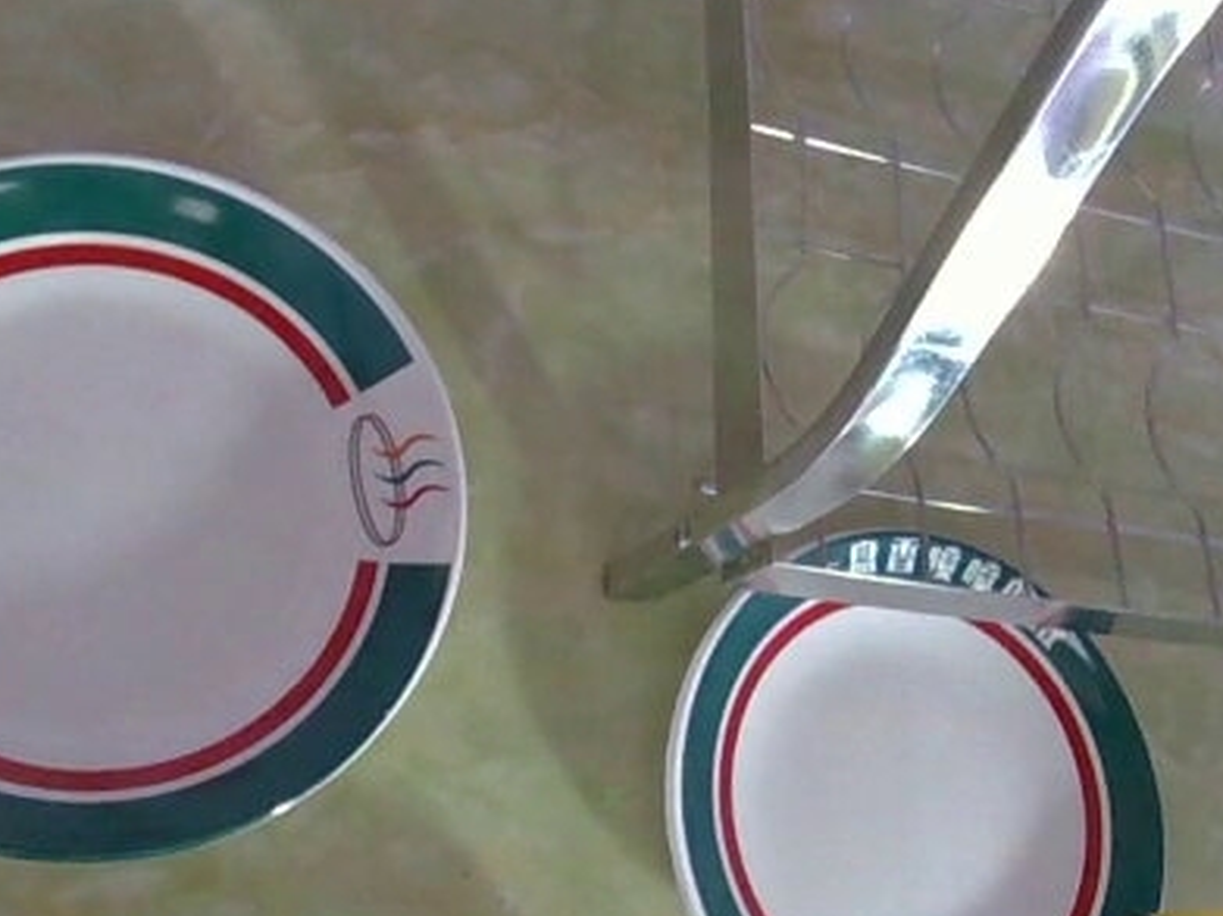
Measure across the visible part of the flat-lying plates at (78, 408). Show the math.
Real span: about 19.7 cm
Endpoints: (78, 157), (78, 861)
Apparent span = 861 - 157 = 704 px
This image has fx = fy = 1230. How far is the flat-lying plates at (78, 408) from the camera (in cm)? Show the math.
Distance = focal length * real span / apparent span = 1230 * 19.7 / 704 = 34.4 cm
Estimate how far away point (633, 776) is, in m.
0.378
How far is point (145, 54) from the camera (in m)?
0.398
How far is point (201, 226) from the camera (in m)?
0.368
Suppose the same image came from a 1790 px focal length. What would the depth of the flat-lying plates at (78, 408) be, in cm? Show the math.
Distance = focal length * real span / apparent span = 1790 * 19.7 / 704 = 50.1 cm
